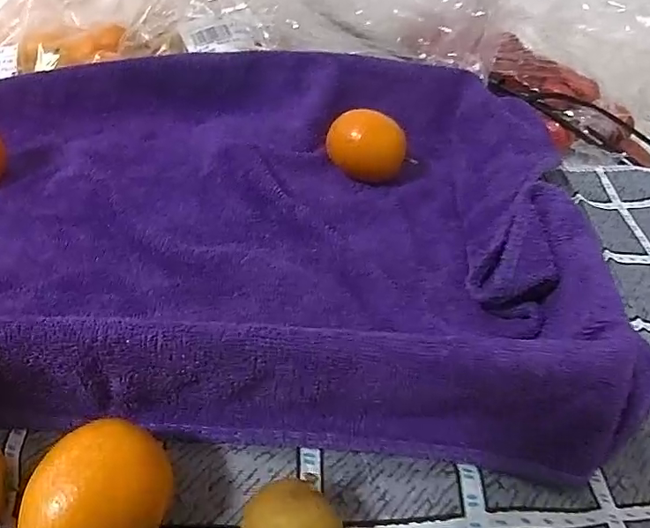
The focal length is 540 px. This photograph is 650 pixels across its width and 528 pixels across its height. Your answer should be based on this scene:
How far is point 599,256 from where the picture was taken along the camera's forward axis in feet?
0.522

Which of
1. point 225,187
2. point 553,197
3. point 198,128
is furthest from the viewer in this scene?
point 198,128

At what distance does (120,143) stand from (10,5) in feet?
0.613

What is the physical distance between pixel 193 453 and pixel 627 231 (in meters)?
0.217

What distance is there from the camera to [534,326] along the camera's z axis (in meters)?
0.161

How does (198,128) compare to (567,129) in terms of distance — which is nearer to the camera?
(198,128)

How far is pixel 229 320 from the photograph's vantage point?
0.166m

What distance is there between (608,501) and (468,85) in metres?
0.210

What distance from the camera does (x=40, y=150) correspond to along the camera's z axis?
25.7 cm

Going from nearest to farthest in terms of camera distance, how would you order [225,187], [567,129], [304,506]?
[304,506]
[225,187]
[567,129]

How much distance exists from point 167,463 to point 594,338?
0.373 ft

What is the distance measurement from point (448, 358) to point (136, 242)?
124mm

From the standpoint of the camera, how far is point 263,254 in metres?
0.189

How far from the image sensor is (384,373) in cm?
12.2

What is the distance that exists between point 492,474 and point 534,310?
5.7 centimetres

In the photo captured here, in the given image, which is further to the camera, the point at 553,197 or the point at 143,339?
the point at 553,197

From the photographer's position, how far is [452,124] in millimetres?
260

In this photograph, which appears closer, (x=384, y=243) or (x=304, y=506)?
(x=304, y=506)

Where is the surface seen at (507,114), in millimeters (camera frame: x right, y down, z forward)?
(85, -75, 242)

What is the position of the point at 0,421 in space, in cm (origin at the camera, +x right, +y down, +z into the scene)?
(-9.1, 4.0, 12.9)

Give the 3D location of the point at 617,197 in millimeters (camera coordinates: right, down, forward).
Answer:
(149, -43, 252)

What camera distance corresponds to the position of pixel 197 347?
0.394 ft

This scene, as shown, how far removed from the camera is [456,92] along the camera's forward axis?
26.8 cm
